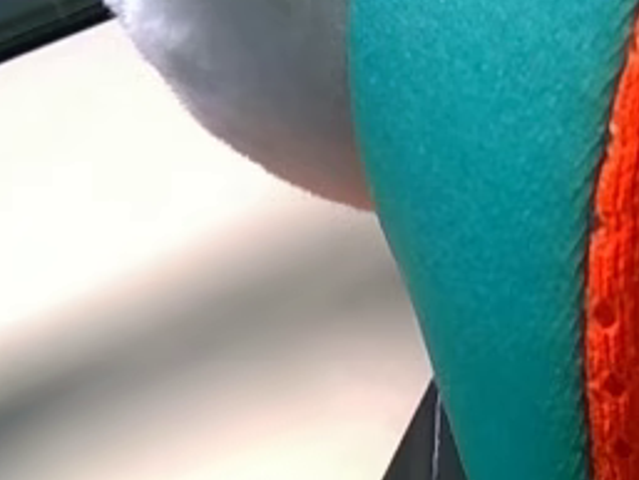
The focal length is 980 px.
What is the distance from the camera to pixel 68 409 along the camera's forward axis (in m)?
0.389

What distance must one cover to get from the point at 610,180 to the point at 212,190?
0.447 m

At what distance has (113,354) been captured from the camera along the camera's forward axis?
1.346 ft

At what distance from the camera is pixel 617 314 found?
6.8 centimetres

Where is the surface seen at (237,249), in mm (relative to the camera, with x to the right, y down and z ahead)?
(-35, 5, 452)

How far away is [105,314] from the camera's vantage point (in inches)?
17.26

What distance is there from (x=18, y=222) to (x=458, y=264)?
1.610 ft

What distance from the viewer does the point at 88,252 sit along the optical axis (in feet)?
1.605

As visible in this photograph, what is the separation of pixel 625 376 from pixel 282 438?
0.909ft

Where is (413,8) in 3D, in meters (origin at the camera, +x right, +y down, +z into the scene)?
(0.007, -0.017, 0.075)

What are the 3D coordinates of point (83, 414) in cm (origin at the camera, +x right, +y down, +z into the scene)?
(-8.8, 6.6, 38.3)

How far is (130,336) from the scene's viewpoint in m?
0.417

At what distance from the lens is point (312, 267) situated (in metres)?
0.422

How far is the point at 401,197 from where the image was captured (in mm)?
81

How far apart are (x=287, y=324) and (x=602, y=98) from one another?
33.3 cm

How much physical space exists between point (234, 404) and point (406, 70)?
295mm

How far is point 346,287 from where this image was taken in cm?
40.1
